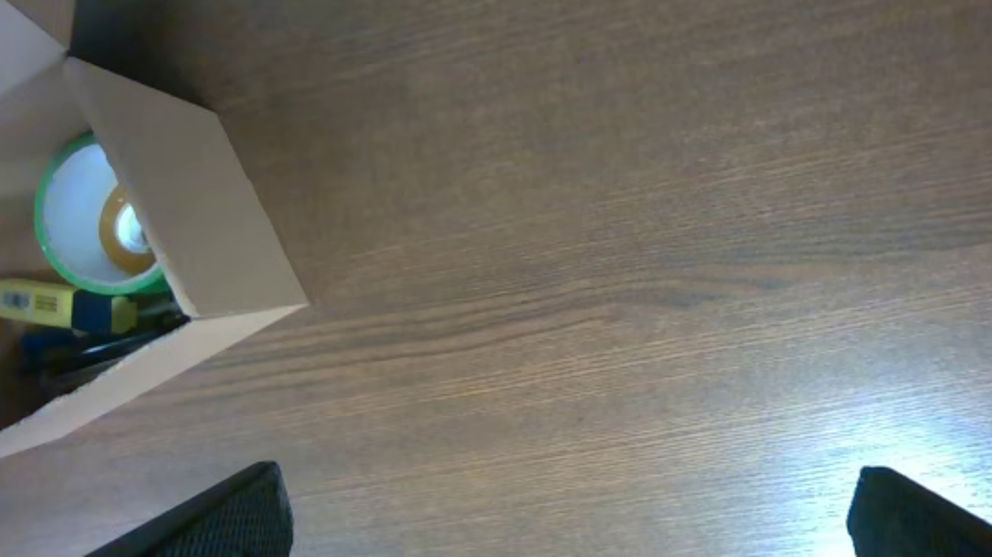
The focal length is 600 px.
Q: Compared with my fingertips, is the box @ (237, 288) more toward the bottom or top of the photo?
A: The box @ (237, 288) is nearer the top of the photo than the fingertips.
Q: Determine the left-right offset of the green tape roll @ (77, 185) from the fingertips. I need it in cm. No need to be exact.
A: 29 cm to the left, approximately.
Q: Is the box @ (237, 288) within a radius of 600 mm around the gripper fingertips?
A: yes
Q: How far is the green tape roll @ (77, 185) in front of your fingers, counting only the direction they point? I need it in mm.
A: 255 mm from the fingertips.
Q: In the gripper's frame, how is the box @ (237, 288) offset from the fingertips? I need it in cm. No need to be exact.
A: It's 18 cm to the left, 6 cm down and 21 cm forward in the gripper's frame.
